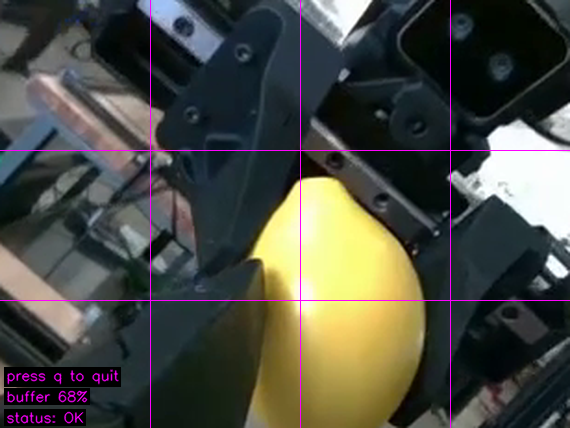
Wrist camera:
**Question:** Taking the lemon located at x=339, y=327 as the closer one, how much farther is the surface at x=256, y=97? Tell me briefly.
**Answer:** Estimated 5.1 centimeters.

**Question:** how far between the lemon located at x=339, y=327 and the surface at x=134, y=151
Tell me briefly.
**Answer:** Roughly 163.7 centimeters.

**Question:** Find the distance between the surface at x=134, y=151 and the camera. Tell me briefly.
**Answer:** The depth is 168.6 centimeters.

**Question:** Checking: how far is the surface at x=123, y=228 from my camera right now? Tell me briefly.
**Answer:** Around 286.5 centimeters.

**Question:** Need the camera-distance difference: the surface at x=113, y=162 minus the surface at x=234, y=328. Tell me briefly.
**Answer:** About 153.1 centimeters.

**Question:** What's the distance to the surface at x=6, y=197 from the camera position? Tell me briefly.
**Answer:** Estimated at 188.0 centimeters.

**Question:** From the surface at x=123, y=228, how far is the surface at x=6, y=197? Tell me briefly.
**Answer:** About 99.5 centimeters, straight-line.

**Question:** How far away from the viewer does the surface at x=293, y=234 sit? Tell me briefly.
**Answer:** That's 12.2 centimeters.

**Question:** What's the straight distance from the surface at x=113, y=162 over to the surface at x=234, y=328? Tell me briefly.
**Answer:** About 159.7 centimeters.

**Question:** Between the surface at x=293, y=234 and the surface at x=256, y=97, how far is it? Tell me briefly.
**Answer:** Straight line: 5.7 centimeters.

